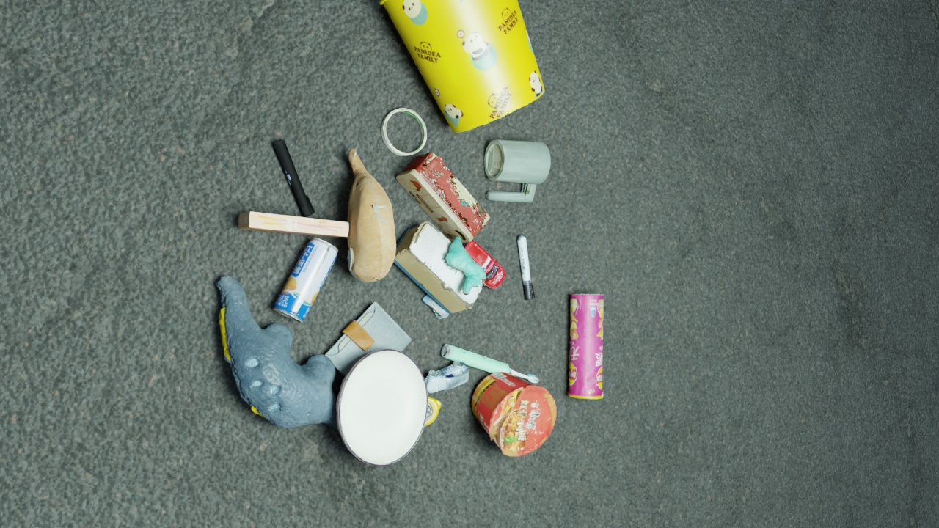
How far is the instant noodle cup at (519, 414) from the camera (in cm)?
124.6
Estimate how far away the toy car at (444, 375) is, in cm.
122.9
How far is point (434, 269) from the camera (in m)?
1.18
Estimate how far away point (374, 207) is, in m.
1.07
